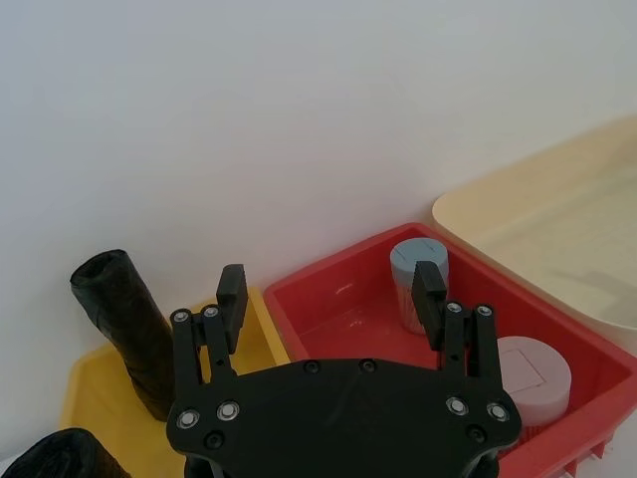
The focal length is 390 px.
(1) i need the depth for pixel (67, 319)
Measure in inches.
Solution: 13.1 in
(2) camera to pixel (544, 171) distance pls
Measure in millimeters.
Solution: 514 mm
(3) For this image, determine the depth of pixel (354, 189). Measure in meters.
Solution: 0.400 m
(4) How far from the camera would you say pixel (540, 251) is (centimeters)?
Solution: 46.7 cm
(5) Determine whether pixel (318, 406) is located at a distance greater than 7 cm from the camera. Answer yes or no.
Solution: yes
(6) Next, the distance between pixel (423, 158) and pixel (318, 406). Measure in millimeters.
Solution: 366 mm
